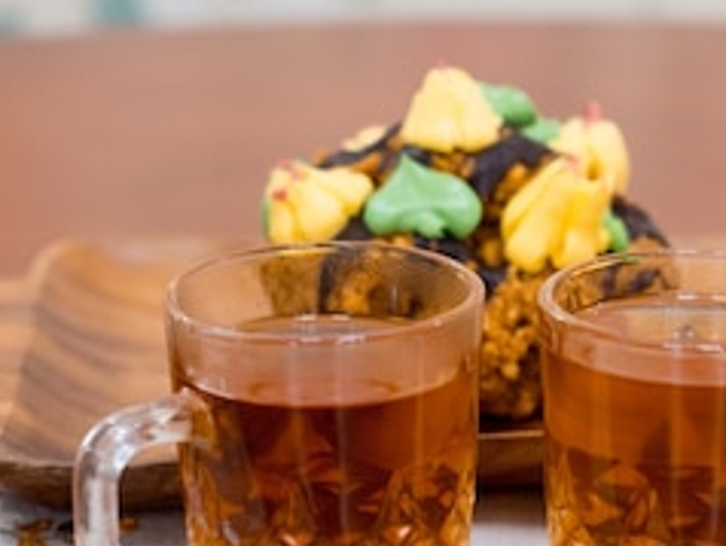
[request] Jaw opening for the decorated cake at (474, 205)?
[A] 22.2 centimeters
[B] 97.0 centimeters
[C] 46.4 centimeters
[D] 10.6 centimeters
[reply] D
[request] Give an estimate of the distance between the decorated cake at (474, 205) and the wooden tray at (120, 355).
[A] 30.2 centimeters
[B] 19.7 centimeters
[C] 12.8 centimeters
[reply] C
